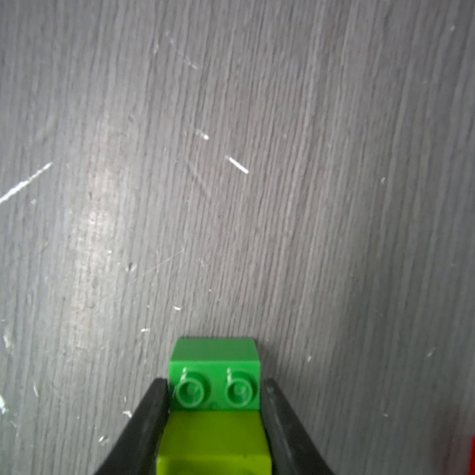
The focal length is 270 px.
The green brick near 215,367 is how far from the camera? 0.09 metres
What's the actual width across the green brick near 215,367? 0.03 metres
